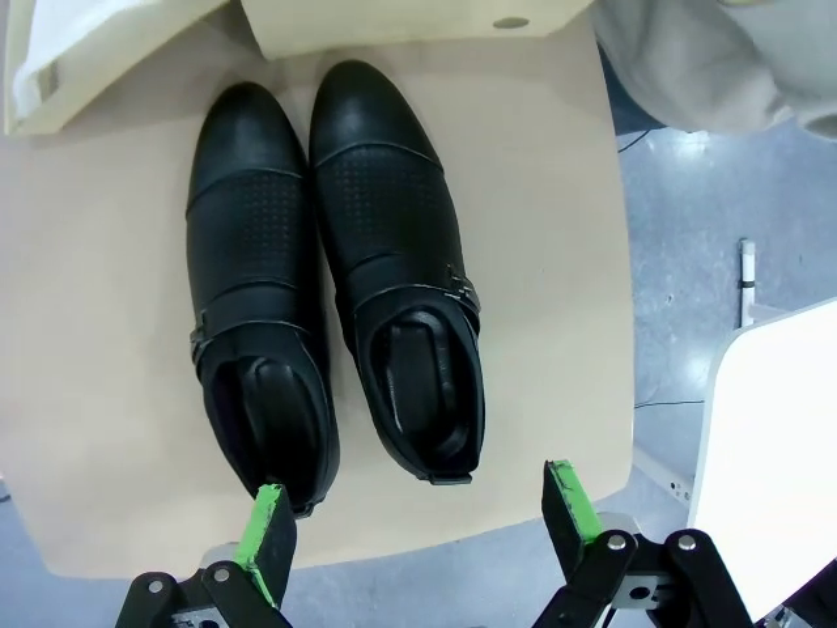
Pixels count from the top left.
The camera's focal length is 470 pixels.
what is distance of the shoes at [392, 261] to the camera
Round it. 25 cm
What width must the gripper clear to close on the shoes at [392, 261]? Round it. 8 cm
